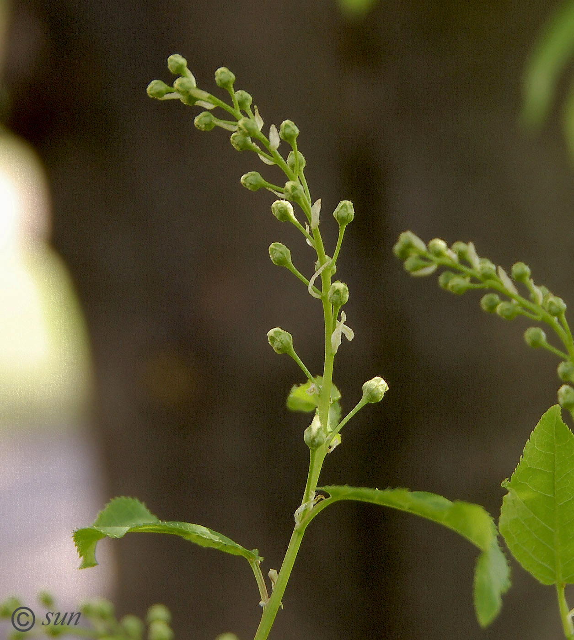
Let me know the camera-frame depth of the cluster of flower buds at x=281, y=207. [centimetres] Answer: It's about 19.7 centimeters away.
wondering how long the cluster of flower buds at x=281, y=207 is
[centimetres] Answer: Around 8.5 centimeters, longest side.
